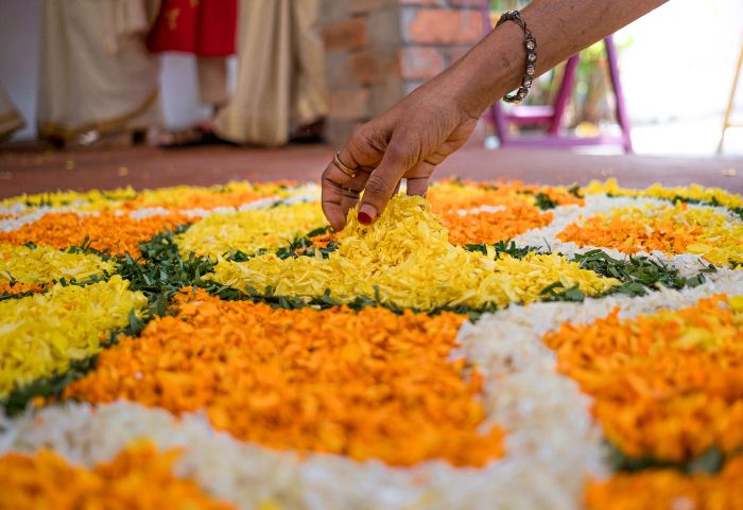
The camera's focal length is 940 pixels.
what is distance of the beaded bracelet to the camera The camera is 0.634 m from the beaded bracelet.
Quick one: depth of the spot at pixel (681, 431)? The camera is 0.414 m from the spot at pixel (681, 431).
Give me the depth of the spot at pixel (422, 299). About 0.555 m from the camera.
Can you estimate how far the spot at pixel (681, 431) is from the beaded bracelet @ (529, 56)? Roughly 0.306 m in a straight line.
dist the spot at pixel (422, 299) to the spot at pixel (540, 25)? About 0.215 m apart.
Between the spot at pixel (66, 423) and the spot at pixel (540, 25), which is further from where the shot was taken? The spot at pixel (540, 25) is farther.
